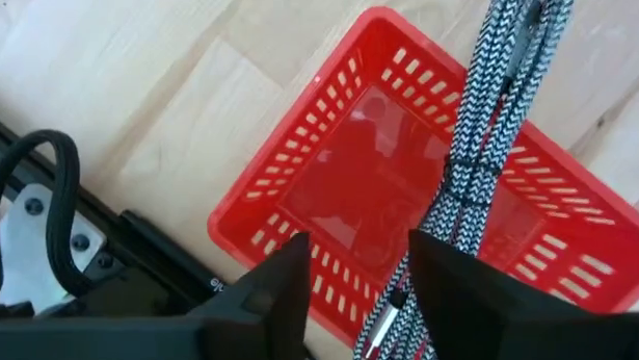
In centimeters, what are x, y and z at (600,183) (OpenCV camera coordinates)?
(10.4, 0.1, 12.2)

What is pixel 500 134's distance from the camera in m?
0.102

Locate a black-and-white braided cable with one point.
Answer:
(489, 148)

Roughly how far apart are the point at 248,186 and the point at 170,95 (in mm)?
88

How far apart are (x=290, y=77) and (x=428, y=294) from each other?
134 mm

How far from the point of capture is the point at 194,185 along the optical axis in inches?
7.51

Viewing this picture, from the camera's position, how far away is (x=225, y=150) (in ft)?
0.615

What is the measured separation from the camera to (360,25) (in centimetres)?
11.7

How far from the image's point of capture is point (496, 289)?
0.065 metres

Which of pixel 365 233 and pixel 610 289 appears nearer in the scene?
pixel 610 289

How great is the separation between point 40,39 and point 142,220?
11.1cm

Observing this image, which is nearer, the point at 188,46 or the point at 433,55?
the point at 433,55

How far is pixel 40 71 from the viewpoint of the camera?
184mm

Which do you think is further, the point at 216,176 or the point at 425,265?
the point at 216,176

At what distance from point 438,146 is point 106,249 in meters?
0.183

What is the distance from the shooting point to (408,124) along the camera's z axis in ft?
0.585

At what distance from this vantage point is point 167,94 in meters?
0.184

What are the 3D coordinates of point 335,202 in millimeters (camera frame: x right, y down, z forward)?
(9, 12, 185)
